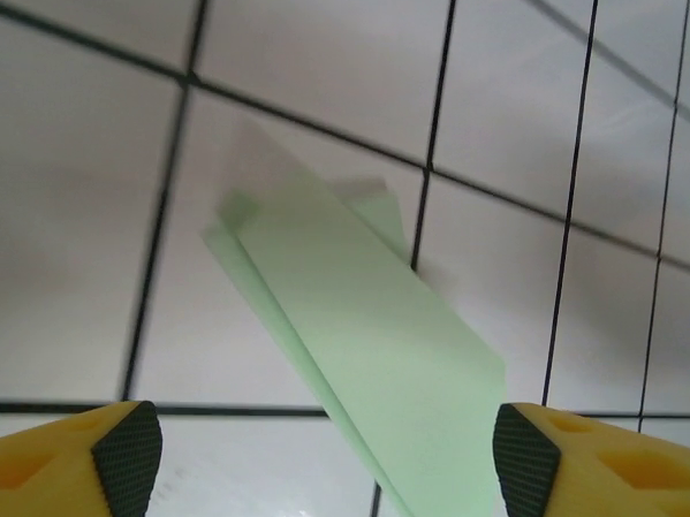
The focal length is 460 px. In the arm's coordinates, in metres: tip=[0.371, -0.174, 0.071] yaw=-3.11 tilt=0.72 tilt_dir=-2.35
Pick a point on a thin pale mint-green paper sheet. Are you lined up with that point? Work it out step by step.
Thin pale mint-green paper sheet: at (416, 384)
Where the gripper would land if lowered vertically: (224, 365)
Gap right in the picture ≈ 0.082 m
Gap up in the picture ≈ -0.017 m
Picture right, in the arm's axes = (cos(yaw), sin(yaw)) = (cos(-3.11), sin(-3.11)) = (-1.000, -0.032)
Picture up, in the arm's axes = (-sin(yaw), cos(yaw)) = (0.032, -1.000)
Move = gap right * picture right + gap up * picture up = 0.082 * (-1.000, -0.032) + (-0.017) * (0.032, -1.000) = (-0.083, 0.014) m
Goal = tip + move = (0.371, -0.174) + (-0.083, 0.014) = (0.288, -0.160) m
Distance to move = sqrt((-0.083)^2 + 0.014^2) = 0.084 m
Lined up (within 0.02 m)? 0.084 >= 0.02, so no
